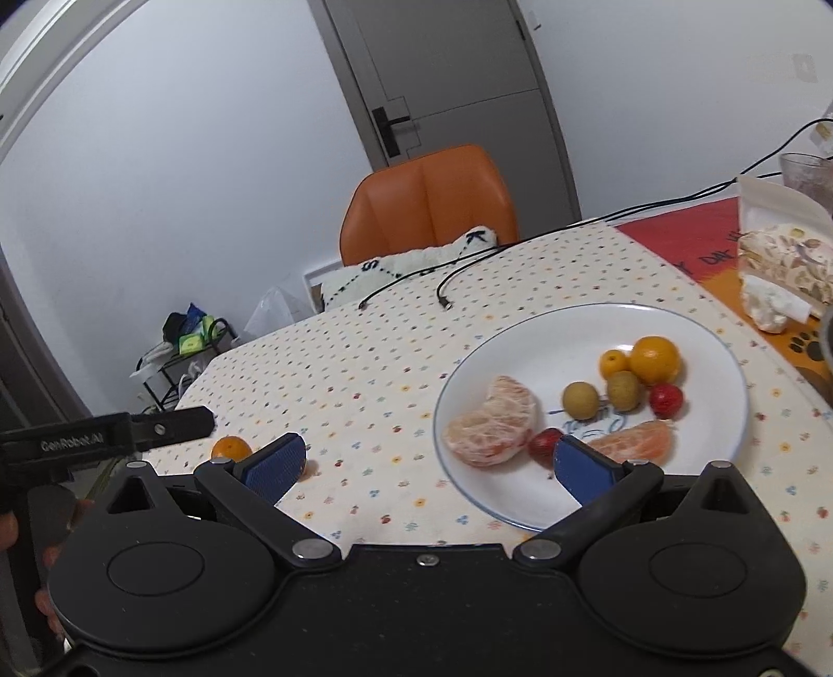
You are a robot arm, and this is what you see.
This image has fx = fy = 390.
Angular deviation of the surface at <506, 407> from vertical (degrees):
73
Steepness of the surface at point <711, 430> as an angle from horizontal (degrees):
45
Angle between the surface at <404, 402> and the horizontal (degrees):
0
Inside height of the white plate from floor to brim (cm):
3
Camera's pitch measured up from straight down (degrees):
63
